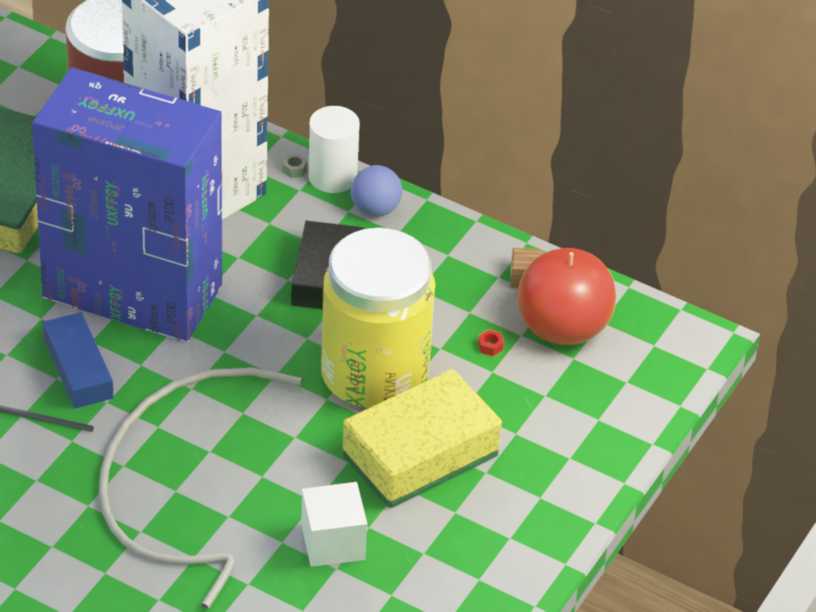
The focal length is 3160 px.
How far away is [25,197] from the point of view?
223.5cm

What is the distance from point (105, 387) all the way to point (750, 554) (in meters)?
0.962

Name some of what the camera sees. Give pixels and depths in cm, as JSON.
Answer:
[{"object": "cube", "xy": [333, 524], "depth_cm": 202.7}, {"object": "cylinder", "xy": [333, 149], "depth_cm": 226.5}]

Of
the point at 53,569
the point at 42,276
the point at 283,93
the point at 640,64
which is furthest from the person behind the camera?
the point at 283,93

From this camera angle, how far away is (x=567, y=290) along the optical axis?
2.154 m

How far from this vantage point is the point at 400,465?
2.066 m

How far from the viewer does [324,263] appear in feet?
7.257

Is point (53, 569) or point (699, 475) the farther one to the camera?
point (699, 475)

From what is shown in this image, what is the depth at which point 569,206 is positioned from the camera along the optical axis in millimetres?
2758

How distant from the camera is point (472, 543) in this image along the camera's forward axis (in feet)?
6.784

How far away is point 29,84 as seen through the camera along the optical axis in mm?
2364

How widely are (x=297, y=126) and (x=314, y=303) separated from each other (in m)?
0.692

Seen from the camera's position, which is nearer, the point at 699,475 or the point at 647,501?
the point at 647,501

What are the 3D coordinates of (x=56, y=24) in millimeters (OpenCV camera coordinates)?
(-331, -265, 2969)

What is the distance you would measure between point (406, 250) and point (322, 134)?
19.1 cm

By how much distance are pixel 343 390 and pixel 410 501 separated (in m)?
0.097

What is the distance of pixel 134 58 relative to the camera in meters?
2.188

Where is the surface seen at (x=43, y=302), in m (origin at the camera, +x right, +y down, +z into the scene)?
(-0.255, -0.003, 2.206)
